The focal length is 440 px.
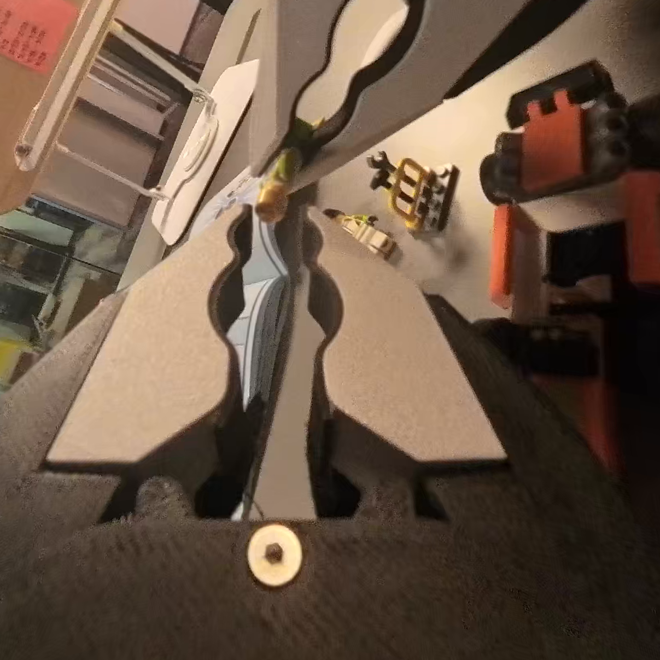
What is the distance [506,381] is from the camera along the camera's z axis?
83mm

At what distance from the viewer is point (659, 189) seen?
0.402ft

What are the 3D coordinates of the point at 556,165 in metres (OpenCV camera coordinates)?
(0.066, -0.051, 0.134)

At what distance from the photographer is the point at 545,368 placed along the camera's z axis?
13.1cm

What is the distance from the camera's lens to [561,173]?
0.433ft

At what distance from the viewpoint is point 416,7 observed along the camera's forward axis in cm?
11.9

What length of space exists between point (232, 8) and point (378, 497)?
0.794 meters

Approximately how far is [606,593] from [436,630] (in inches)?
0.89

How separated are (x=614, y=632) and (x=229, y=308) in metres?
0.079

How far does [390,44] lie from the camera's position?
131 millimetres

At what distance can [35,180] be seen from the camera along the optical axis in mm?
384

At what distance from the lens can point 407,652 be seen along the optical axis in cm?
5.1

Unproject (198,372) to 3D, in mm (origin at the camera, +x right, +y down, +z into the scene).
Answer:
(-24, 7, 78)

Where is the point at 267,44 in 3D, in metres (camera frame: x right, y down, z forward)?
(-0.019, -0.087, 0.119)

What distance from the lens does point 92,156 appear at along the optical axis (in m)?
3.542
